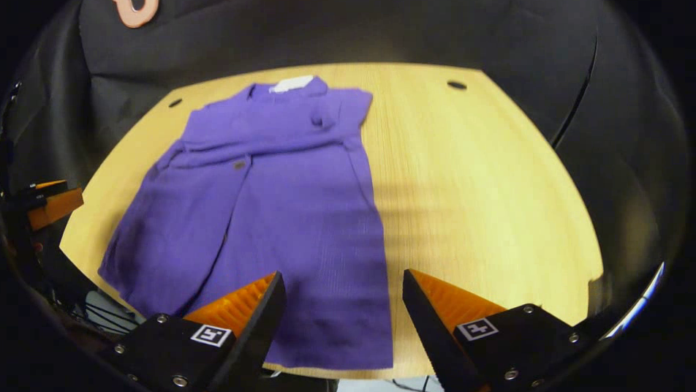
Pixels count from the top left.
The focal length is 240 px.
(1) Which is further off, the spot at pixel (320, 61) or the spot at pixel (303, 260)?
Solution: the spot at pixel (320, 61)
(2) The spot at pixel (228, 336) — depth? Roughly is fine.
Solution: 7cm
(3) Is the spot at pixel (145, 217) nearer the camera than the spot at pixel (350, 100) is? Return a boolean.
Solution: true
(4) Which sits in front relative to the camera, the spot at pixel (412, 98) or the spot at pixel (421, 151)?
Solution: the spot at pixel (421, 151)
